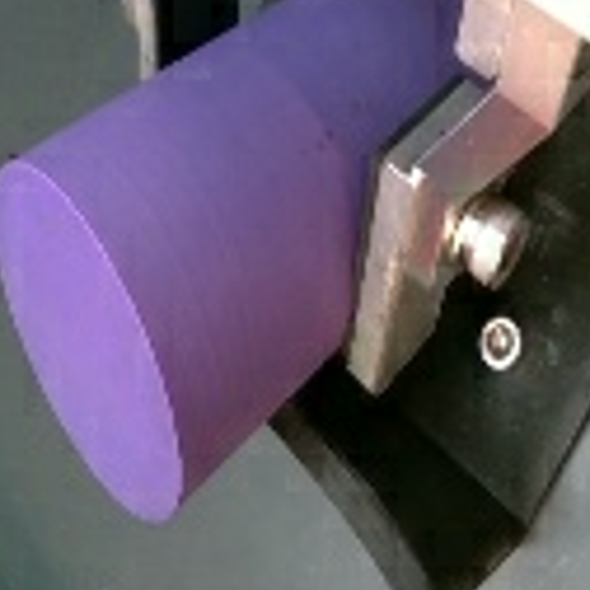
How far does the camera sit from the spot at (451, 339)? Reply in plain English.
Seen from the camera, the spot at (451, 339) lies at a depth of 0.185 m.

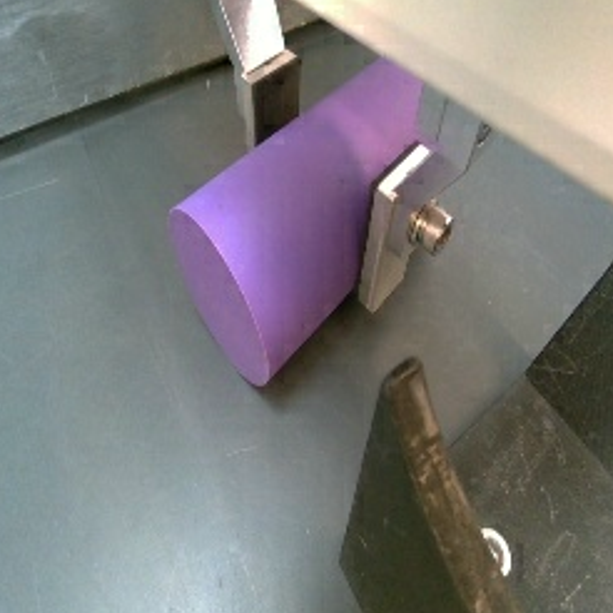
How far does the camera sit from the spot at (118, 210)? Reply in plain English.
Seen from the camera, the spot at (118, 210) lies at a depth of 0.178 m.

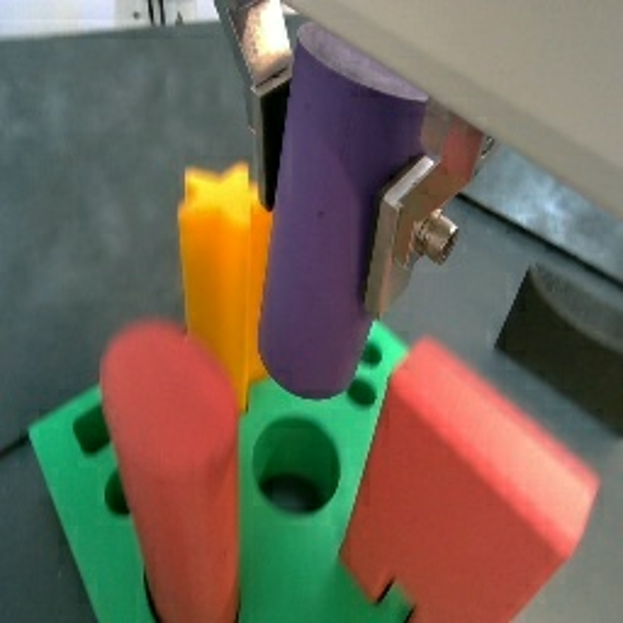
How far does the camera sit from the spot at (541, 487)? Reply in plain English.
Seen from the camera, the spot at (541, 487) lies at a depth of 0.111 m.

